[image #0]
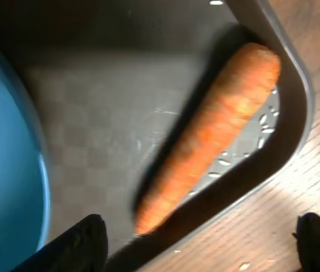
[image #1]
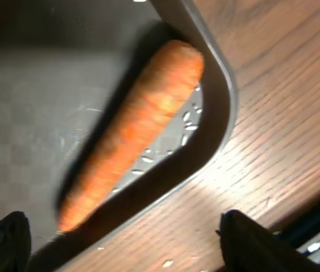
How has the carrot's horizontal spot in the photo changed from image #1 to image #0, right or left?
right
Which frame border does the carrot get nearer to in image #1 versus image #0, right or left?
left
